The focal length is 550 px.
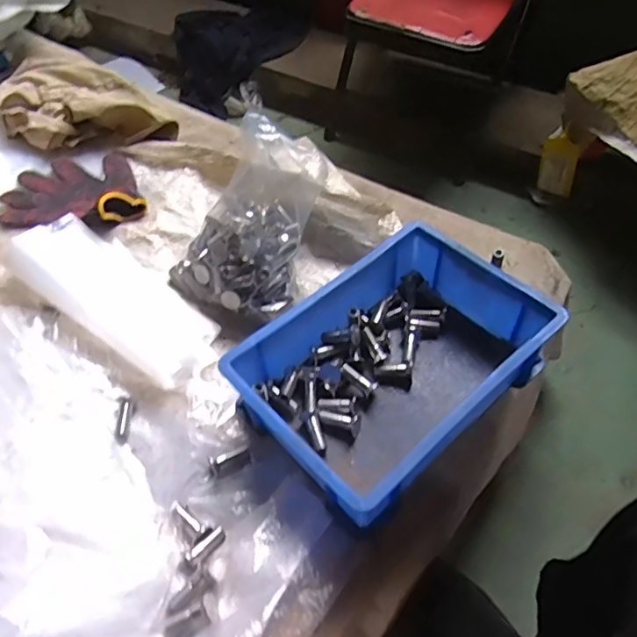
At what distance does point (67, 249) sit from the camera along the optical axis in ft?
1.928

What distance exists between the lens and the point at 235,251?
1.749 ft

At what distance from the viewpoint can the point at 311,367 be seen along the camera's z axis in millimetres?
506

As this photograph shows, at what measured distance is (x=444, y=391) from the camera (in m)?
0.493

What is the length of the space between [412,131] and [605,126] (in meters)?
0.366

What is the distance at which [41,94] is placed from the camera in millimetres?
727

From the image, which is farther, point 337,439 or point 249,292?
point 249,292

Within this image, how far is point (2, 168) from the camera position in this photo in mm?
681

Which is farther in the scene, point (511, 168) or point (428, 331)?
point (511, 168)

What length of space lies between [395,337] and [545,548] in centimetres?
40.8

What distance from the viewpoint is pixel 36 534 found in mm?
381

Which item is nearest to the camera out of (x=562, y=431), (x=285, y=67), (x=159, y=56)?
(x=562, y=431)

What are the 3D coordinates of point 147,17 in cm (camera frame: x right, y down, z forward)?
(-41.6, -73.4, 134.6)

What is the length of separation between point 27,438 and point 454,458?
0.361 m

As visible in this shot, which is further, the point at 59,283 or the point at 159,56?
the point at 159,56

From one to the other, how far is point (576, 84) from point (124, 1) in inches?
44.68

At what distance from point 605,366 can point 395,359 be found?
519 mm

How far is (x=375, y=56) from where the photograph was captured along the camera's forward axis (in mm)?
1075

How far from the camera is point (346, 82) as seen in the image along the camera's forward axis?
43.97 inches

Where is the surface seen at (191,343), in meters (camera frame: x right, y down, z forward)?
(-0.121, 0.024, 0.529)

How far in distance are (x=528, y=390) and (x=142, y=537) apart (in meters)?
0.418

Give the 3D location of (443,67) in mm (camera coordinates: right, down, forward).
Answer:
(232, -467, 1026)

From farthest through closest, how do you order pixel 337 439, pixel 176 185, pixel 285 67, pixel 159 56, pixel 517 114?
1. pixel 159 56
2. pixel 285 67
3. pixel 517 114
4. pixel 176 185
5. pixel 337 439
